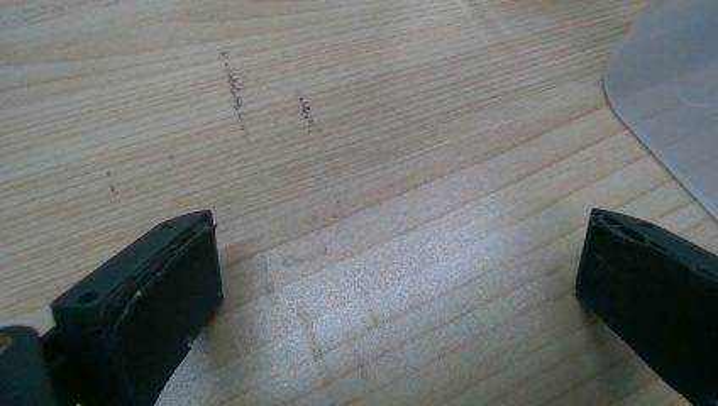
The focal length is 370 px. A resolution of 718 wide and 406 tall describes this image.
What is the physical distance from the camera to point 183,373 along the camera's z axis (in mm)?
88

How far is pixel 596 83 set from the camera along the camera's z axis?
128 mm

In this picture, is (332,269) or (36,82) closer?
(332,269)

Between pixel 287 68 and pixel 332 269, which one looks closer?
pixel 332 269

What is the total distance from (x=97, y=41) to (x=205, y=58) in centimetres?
4.4

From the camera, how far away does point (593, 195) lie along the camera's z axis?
0.356 feet

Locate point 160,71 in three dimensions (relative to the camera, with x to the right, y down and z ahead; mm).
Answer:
(-72, -47, 131)

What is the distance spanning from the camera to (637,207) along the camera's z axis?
107mm

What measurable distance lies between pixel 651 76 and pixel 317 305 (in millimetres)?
138

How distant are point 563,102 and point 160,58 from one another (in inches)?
5.68

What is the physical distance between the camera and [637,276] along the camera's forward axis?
7.0 centimetres

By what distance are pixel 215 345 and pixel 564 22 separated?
0.541 ft

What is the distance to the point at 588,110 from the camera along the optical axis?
123 mm

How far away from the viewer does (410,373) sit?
88 mm

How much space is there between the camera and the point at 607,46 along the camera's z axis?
13.6 centimetres

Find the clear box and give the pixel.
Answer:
(678, 93)

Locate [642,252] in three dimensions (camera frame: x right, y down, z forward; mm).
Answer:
(53, 9, 68)

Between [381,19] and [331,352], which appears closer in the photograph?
[331,352]
